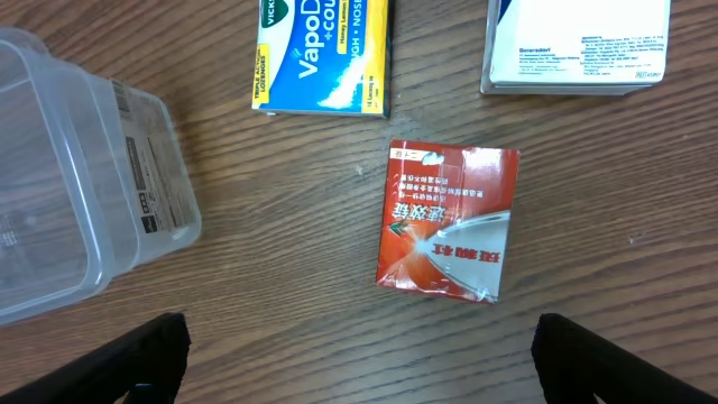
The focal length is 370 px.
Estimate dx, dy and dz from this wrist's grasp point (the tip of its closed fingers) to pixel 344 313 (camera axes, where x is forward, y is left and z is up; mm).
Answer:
(155, 7, -43)

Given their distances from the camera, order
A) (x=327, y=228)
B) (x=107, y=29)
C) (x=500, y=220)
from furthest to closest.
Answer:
(x=107, y=29)
(x=327, y=228)
(x=500, y=220)

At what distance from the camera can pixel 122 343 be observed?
0.07 m

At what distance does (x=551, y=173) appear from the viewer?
0.714ft

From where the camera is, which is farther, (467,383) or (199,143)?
(199,143)

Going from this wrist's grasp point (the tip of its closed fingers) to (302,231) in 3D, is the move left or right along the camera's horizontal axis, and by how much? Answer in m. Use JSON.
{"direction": "left", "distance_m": 0.037}

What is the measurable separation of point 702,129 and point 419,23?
6.74 inches

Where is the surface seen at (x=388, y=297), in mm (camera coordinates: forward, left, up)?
(243, -22, -65)

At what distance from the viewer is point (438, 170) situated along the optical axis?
20.3cm

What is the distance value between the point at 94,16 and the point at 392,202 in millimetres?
264

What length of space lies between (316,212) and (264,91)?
85 mm

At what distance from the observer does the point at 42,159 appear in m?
0.29

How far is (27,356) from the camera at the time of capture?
30.6 cm

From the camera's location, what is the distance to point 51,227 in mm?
292

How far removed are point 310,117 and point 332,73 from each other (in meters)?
0.04

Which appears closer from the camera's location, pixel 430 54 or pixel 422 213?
pixel 422 213

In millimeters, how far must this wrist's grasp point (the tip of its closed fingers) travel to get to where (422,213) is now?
120

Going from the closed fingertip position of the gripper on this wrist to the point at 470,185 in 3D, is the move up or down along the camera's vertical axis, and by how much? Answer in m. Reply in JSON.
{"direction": "up", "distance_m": 0.043}

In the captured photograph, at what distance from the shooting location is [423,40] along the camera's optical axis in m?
0.23

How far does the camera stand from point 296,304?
0.26 metres

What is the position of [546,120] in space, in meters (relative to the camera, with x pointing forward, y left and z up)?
(0.216, -0.114, 0.048)

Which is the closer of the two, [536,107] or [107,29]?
[536,107]

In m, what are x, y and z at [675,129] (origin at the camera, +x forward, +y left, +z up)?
(0.203, -0.181, 0.040)

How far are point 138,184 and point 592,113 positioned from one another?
0.865 feet

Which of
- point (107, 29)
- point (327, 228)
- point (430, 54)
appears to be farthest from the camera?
point (107, 29)

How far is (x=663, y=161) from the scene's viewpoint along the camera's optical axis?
0.21 m

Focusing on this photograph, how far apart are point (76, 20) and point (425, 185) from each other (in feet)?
0.95
